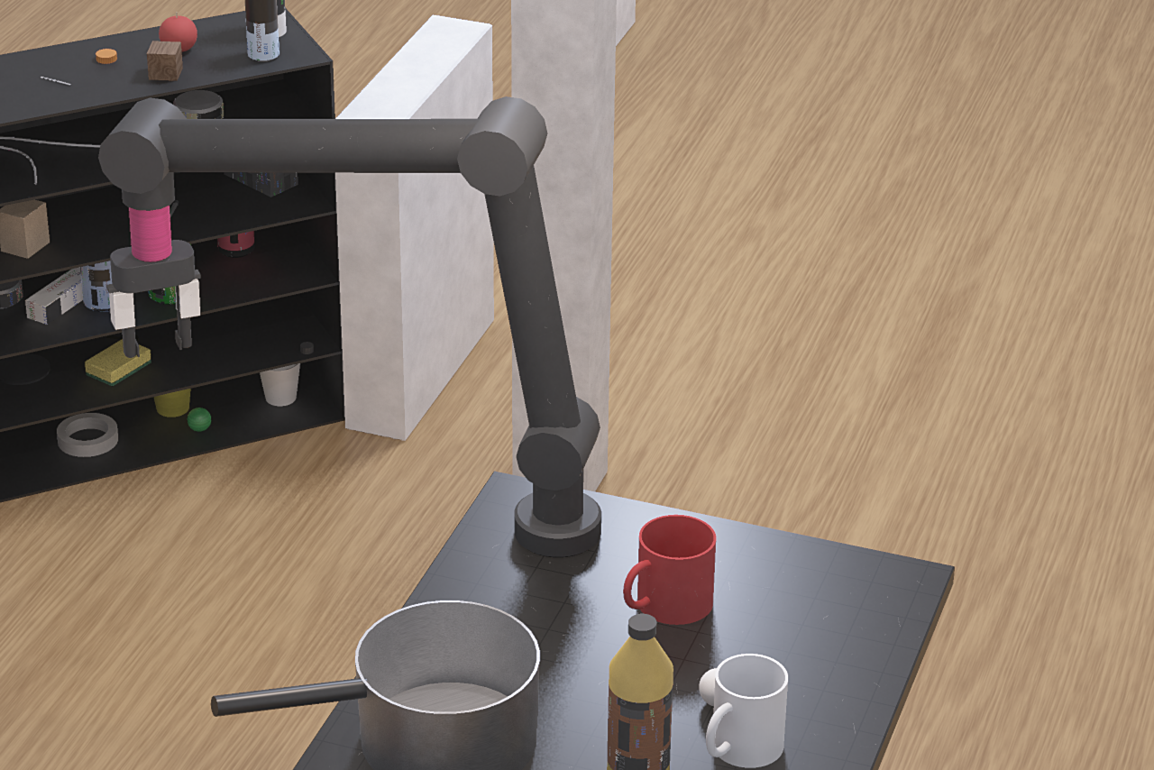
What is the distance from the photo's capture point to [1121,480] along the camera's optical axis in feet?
16.48

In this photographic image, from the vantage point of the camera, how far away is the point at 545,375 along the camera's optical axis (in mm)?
3305

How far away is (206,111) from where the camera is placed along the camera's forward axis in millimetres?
4856

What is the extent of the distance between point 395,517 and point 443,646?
173.3 cm

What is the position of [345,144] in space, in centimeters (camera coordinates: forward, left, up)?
(321.2, 26.2, 27.3)

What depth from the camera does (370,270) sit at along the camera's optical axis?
4.93 meters

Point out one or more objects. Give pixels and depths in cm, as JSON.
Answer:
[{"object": "pot", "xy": [432, 677], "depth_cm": 319.7}]

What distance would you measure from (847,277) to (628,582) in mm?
2442

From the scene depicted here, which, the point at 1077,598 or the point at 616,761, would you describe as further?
the point at 1077,598

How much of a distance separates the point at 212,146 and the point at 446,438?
190.1 cm

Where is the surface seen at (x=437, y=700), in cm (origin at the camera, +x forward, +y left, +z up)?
(317.7, 15.6, -35.4)

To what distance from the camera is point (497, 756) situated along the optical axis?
9.961ft

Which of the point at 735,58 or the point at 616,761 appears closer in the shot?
the point at 616,761

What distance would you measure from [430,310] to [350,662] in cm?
79.9

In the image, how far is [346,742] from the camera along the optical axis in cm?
311.9

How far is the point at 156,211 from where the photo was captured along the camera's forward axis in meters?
3.34

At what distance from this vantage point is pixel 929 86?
6.34m

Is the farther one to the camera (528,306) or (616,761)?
(528,306)
